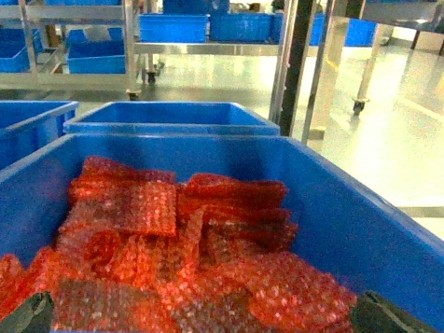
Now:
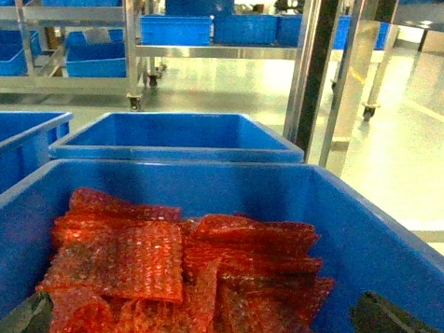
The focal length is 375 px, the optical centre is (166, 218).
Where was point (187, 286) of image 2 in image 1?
[180, 230]
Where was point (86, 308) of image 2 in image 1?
[101, 234]
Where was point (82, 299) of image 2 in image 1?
[98, 229]
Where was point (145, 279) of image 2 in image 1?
[146, 220]
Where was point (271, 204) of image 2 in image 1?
[253, 171]
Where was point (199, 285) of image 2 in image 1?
[189, 225]
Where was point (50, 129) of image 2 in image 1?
[59, 115]
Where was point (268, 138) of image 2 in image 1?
[252, 119]
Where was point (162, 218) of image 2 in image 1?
[160, 181]
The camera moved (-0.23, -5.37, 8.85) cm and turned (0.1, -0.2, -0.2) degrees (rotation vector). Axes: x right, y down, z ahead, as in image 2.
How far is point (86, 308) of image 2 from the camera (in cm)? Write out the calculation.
Same point in image 1: (101, 234)
Lens distortion: small
Corrected for the turn = (101, 234) rotated by (-0.1, 0.2, 0.2) degrees = (102, 234)
Parallax in y = 234 − 308 = -74 px
Pixels from centre = 234 − 218 = 16 px
Depth = (focal length × move down − pixels from centre × move ahead) ÷ parallax = (375 × (-5.37) − 16 × 8.85) ÷ (-74) = (-2013.75 − 141.6) ÷ (-74) = -2155.35 ÷ (-74) = 29.1 cm
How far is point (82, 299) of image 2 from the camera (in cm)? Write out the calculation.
Same point in image 1: (98, 229)
Lens distortion: small
Corrected for the turn = (98, 229) rotated by (-0.1, 0.2, 0.2) degrees = (99, 229)
Parallax in y = 229 − 299 = -70 px
Pixels from centre = 229 − 218 = 11 px
Depth = (focal length × move down − pixels from centre × move ahead) ÷ parallax = (375 × (-5.37) − 11 × 8.85) ÷ (-70) = (-2013.75 − 97.35) ÷ (-70) = -2111.1 ÷ (-70) = 30.2 cm
